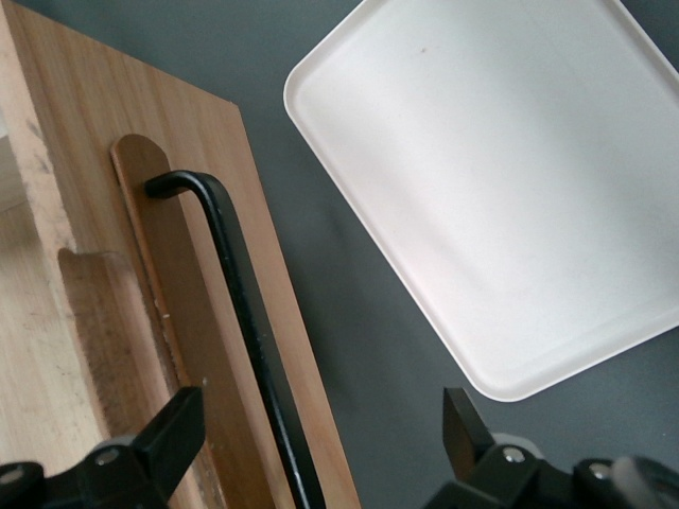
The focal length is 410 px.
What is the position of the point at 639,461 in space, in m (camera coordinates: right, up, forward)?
(0.067, -0.047, 0.092)

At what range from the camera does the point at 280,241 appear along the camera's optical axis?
444mm

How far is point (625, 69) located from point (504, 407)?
311mm

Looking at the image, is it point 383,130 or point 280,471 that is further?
point 383,130

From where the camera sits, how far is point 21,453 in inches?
12.89

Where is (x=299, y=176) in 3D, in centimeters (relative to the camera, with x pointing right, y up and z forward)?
(-4.7, 8.2, 42.7)

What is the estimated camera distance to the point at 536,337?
1.218 feet

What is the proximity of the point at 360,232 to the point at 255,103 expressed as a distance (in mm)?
179

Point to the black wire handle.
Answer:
[247,318]

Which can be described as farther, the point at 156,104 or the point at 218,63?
the point at 218,63

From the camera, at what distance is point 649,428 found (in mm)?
351

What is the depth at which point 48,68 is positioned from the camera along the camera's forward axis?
135 mm

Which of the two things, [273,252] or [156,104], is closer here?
[156,104]

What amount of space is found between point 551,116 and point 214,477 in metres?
0.361

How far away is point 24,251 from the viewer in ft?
0.986

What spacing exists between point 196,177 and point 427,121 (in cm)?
28.2

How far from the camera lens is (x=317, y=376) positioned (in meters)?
0.249

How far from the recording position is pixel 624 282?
344 millimetres
